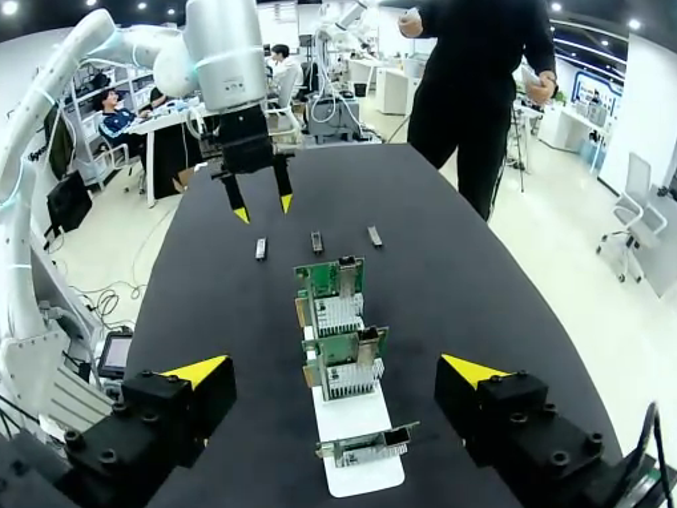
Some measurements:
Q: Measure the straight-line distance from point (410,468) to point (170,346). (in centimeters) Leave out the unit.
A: 35.6
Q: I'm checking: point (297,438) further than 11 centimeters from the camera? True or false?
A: true
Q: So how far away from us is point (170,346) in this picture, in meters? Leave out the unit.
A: 0.345
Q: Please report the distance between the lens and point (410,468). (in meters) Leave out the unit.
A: 0.227
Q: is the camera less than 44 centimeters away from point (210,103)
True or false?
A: true
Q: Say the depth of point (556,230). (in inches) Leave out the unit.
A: 69.2
